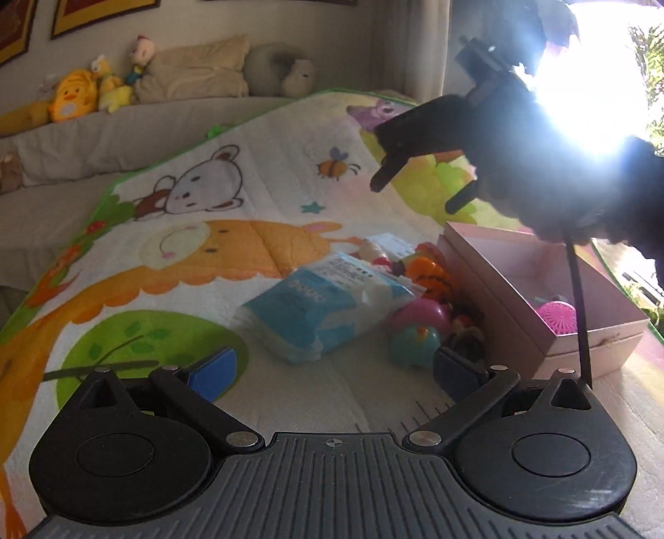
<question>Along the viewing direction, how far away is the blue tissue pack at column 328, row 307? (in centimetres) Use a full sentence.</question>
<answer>The camera sees the blue tissue pack at column 328, row 307 at a depth of 21 centimetres.</answer>
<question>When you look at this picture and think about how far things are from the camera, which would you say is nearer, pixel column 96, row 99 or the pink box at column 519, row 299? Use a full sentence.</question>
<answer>From the camera's viewpoint, the closer of pixel column 96, row 99 and the pink box at column 519, row 299 is the pink box at column 519, row 299.</answer>
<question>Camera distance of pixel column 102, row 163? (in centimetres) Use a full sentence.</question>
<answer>Relative to the camera, pixel column 102, row 163 sits at a depth of 95 centimetres.</answer>
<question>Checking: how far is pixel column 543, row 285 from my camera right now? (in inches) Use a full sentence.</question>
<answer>Pixel column 543, row 285 sits 15 inches from the camera.</answer>
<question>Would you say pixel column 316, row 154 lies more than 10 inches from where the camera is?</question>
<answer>Yep.</answer>
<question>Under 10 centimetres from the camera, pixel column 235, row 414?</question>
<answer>Nope.</answer>
